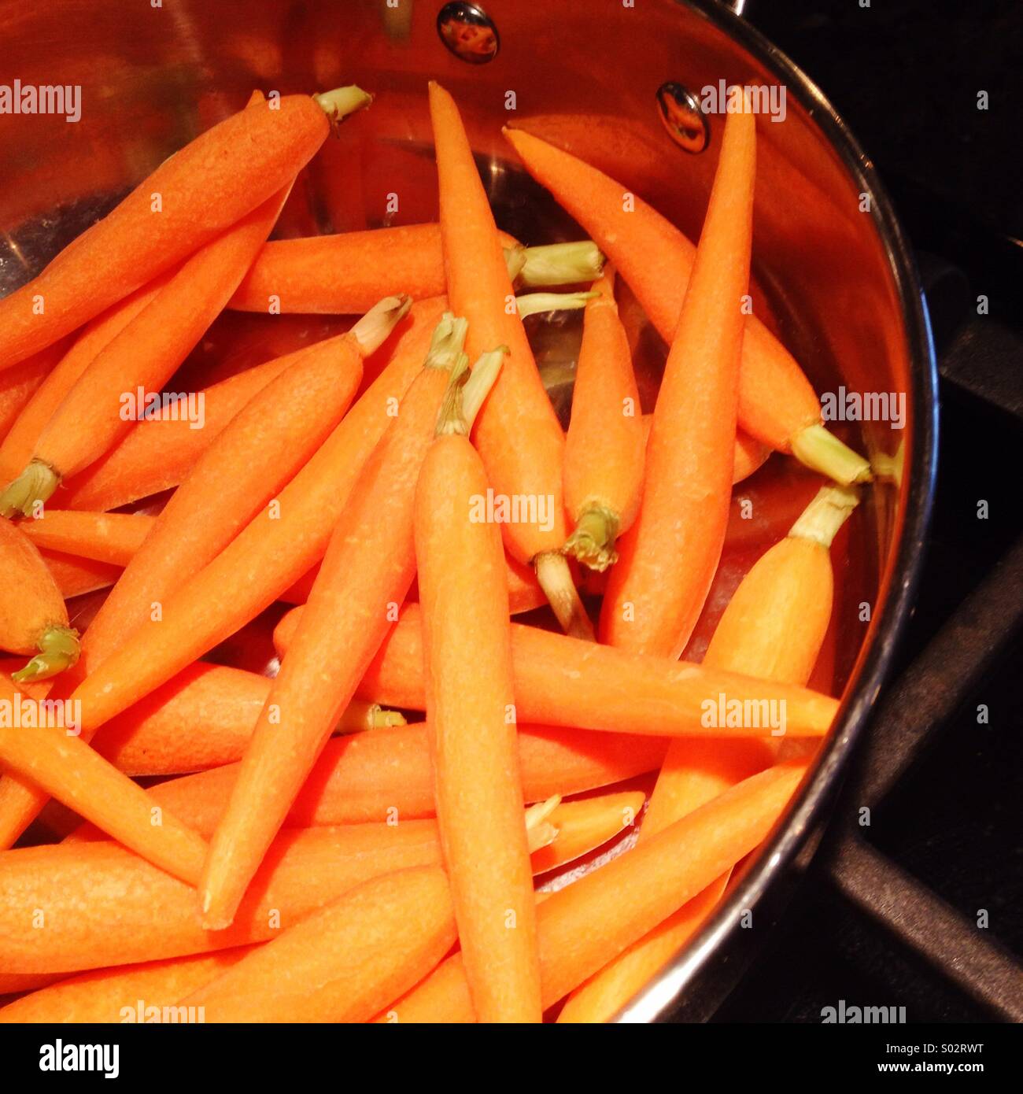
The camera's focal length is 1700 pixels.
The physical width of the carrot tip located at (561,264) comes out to 10 millimetres.
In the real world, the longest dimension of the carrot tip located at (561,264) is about 23 millimetres.
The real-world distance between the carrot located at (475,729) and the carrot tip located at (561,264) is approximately 135 millimetres.
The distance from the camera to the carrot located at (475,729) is 323 millimetres.
